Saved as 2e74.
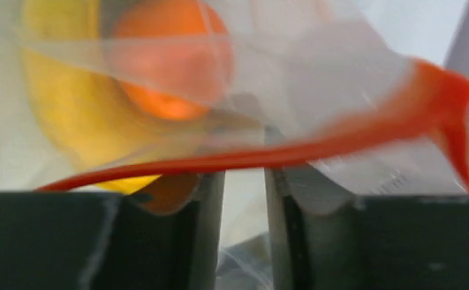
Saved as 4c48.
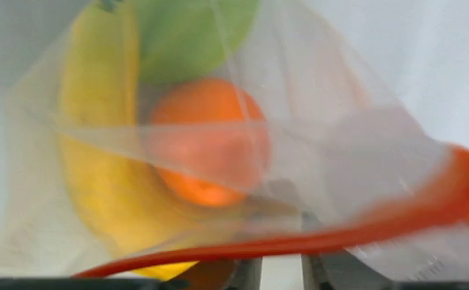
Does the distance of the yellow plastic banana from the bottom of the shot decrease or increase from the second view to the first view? increase
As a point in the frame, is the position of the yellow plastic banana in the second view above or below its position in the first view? below
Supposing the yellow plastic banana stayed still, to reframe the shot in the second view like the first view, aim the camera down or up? down
